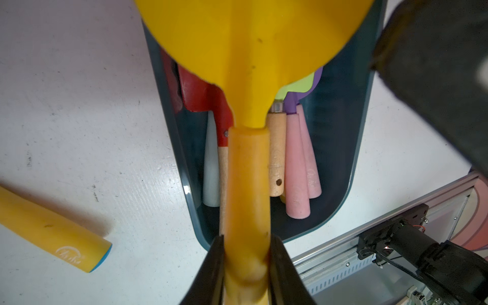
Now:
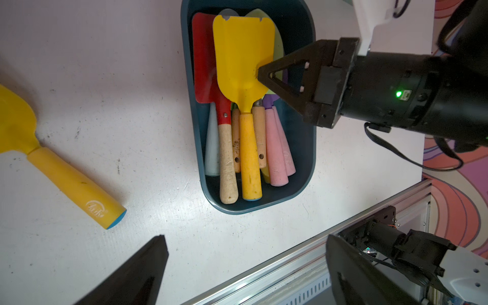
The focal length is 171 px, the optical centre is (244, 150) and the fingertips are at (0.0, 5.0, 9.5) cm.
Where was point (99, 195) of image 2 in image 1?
[72, 237]
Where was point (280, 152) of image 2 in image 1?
[304, 176]
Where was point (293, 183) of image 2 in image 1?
[317, 209]
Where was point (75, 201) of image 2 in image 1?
[42, 247]
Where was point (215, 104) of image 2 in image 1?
[213, 113]
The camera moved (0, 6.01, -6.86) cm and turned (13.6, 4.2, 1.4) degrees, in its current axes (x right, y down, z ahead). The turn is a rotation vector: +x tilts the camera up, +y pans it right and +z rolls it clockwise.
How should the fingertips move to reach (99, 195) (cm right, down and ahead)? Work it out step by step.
In image 1: (72, 237)
Lens distortion: small
Corrected for the turn = (72, 237) rotated by (-13.6, -4.2, -1.4) degrees = (11, 315)
Disparity in y = 315 - 195 = 120 px
Pixels from centre = 315 - 150 = 165 px
Depth = (focal length * move down - pixels from centre * move ahead) / disparity = (171 * 6.01 - 165 * (-6.86)) / 120 = (1027.71 - (-1131.9)) / 120 = 2159.61 / 120 = 18.0 cm
Right of the camera ≈ -15.3 cm
Down from the camera ≈ 4.5 cm
From the fingertips = (right, down, depth) - fingertips = (-15.3, 4.5, 18.0) - (0.0, 5.0, 9.5) = (-15.3, -0.5, 8.5) cm
Between the fingers? no
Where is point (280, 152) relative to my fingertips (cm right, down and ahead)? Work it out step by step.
In image 1: (304, 176)
Lens distortion: small
Corrected for the turn = (304, 176) rotated by (-13.6, -4.2, -1.4) degrees = (295, 217)
Disparity in y = 217 - 152 = 65 px
Pixels from centre = 217 - 150 = 67 px
Depth = (focal length * move down - pixels from centre * move ahead) / disparity = (171 * 6.01 - 67 * (-6.86)) / 65 = (1027.71 - (-459.62)) / 65 = 1487.33 / 65 = 22.9 cm
Right of the camera ≈ 4.9 cm
Down from the camera ≈ 0.4 cm
From the fingertips = (right, down, depth) - fingertips = (4.9, 0.4, 22.9) - (0.0, 5.0, 9.5) = (4.9, -4.6, 13.4) cm
Between the fingers? no
